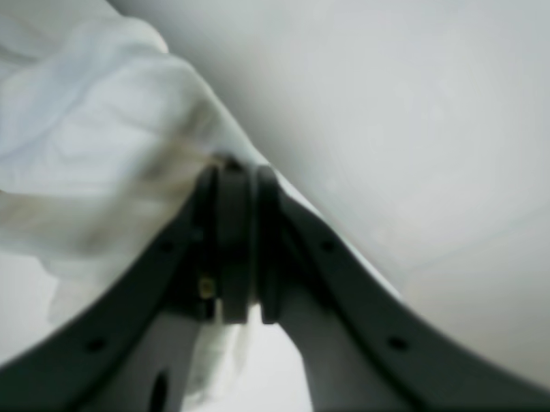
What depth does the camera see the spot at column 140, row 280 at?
2.8 in
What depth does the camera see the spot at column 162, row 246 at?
3.3 in
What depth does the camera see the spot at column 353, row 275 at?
3.0 in
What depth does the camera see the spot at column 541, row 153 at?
21.2 in
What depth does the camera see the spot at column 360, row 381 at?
2.4 in
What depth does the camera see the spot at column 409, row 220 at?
27.5 in
